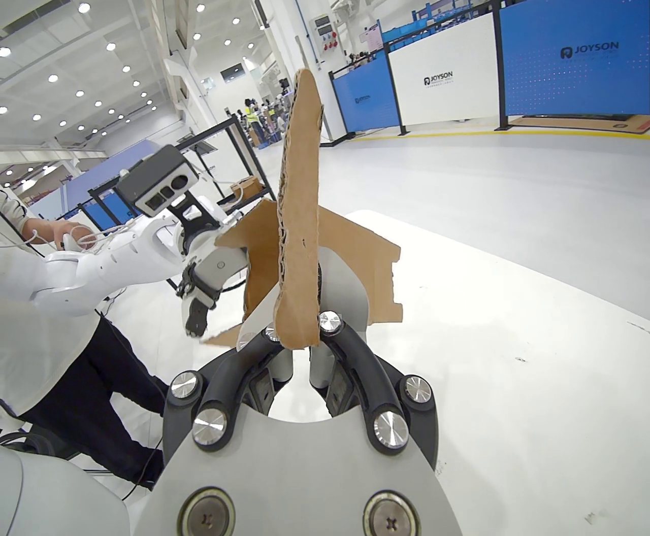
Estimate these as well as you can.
- What's the camera's distance to point <351, 21>?
- 3.7 m
- What is the distance between the camera and point <420, 195>?
- 2.1 m
- At what distance from the camera does point <119, 89> appear?
- 4.8 m
- Please report the distance between the lens and point <537, 261>.
- 1.1 m
- Which one is closer to the lens, point <299, 192> or point <122, 4>, in this image?
- point <299, 192>
- What's the depth of point <226, 87> in this frame?
- 5.1 m
